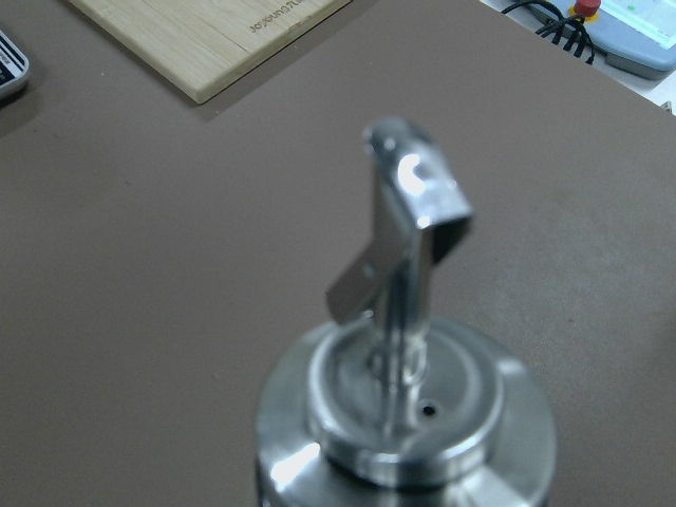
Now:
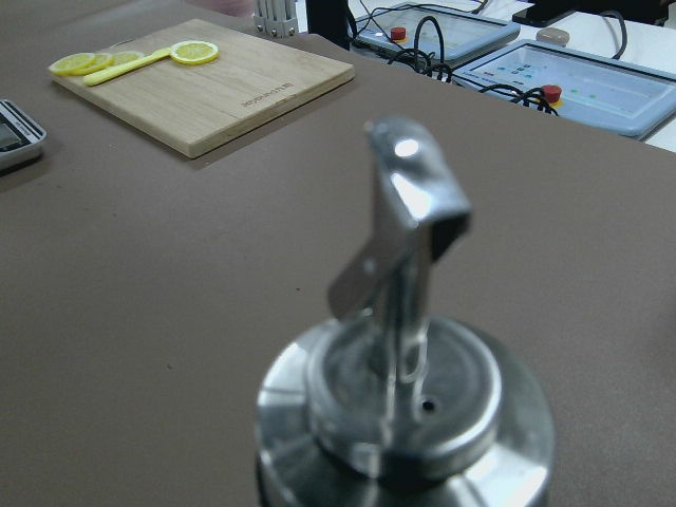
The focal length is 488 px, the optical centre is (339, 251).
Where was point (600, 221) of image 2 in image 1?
[618, 222]
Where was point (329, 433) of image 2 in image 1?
moved
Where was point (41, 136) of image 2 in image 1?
[24, 67]
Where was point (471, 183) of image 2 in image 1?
[498, 161]
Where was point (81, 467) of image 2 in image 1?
[149, 476]
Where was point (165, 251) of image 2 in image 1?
[188, 236]
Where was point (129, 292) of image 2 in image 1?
[159, 286]
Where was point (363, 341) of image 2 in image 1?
moved
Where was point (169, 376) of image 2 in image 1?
[213, 386]
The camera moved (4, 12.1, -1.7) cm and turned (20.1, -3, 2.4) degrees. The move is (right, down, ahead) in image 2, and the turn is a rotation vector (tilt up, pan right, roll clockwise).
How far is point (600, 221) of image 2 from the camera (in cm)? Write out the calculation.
Match in image 1: (618, 222)
Lens distortion: small
With the camera's turn undone = (618, 222) rotated by (-20.1, 3, -2.4) degrees = (667, 386)
Parallax in y = 386 - 221 = 165 px
Pixels from centre = 386 - 251 = 135 px
Depth = (focal length * move down - pixels from centre * move ahead) / parallax = (488 * 12.1 - 135 * (-1.7)) / 165 = (5904.8 - (-229.5)) / 165 = 6134.3 / 165 = 37.2 cm
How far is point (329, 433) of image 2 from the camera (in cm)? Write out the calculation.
Match in image 1: it moved, so can't triangulate
Depth: about 13.0 cm
